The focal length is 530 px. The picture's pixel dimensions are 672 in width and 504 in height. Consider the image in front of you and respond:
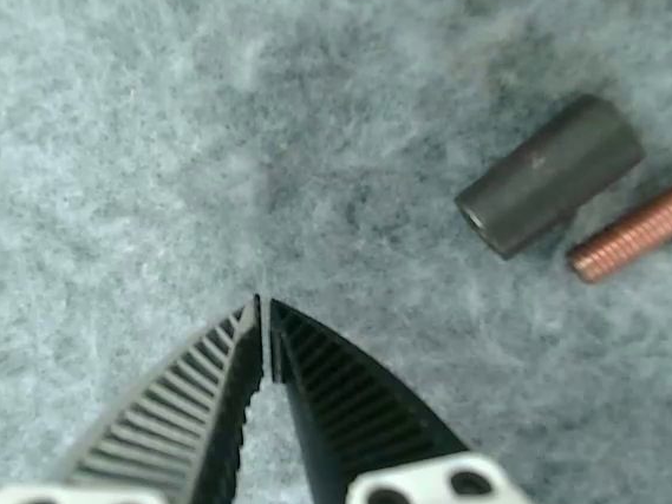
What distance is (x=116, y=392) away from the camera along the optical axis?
0.448 ft

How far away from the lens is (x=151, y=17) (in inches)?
4.45

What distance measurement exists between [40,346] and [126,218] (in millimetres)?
42

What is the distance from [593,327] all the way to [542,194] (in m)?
0.044

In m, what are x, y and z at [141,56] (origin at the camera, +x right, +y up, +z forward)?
(-0.042, 0.043, 0.115)

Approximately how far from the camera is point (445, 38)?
115 mm

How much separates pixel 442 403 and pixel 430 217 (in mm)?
49

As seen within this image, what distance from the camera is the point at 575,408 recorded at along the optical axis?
5.43 inches

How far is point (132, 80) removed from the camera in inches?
4.59

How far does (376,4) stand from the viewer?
0.113 meters

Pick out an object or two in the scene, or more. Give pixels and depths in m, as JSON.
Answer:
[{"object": "sleeve", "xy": [549, 175], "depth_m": 0.107}]

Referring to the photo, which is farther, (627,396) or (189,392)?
(627,396)

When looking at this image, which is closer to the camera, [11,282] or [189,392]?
[189,392]

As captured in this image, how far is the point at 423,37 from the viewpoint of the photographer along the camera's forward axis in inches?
4.51

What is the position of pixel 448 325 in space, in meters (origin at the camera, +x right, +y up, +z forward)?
(0.027, -0.018, 0.132)

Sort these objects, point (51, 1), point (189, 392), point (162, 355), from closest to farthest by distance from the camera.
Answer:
point (189, 392) < point (51, 1) < point (162, 355)

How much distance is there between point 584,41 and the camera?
0.115 meters
